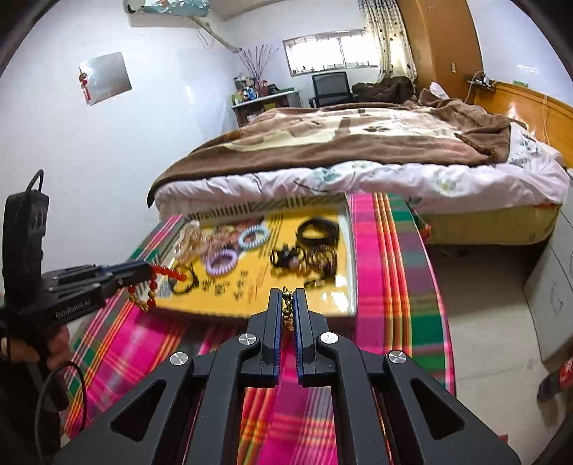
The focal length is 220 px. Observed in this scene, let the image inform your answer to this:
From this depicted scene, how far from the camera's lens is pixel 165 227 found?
50.1 centimetres

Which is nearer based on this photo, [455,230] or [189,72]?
[455,230]

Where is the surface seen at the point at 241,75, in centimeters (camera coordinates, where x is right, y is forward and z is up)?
(-57.7, 228.1, 218.2)

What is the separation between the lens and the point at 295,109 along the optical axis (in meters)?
1.706

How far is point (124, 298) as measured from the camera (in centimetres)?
32.8

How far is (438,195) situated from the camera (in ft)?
1.631

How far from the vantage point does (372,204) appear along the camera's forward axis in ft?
1.216

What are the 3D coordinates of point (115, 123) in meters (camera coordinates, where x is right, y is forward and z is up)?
(-1.172, 1.019, 0.807)

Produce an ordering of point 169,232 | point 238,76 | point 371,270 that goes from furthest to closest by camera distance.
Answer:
1. point 238,76
2. point 169,232
3. point 371,270

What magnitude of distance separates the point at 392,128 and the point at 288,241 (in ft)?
3.166

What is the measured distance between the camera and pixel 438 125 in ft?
3.011

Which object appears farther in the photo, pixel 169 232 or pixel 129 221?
pixel 129 221

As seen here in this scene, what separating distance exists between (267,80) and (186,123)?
1.366 meters

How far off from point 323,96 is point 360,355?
9.200 ft

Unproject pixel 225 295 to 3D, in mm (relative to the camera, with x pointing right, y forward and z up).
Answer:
(-81, 284, -74)

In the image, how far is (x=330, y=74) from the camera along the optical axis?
6.649ft

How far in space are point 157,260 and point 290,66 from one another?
2.878m

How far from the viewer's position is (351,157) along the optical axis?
2.200ft

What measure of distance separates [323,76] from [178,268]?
8.861 ft

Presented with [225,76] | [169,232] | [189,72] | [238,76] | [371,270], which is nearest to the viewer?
[371,270]

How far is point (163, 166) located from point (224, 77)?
1505 millimetres

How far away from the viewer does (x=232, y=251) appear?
341 millimetres

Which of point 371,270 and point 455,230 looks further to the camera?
point 455,230
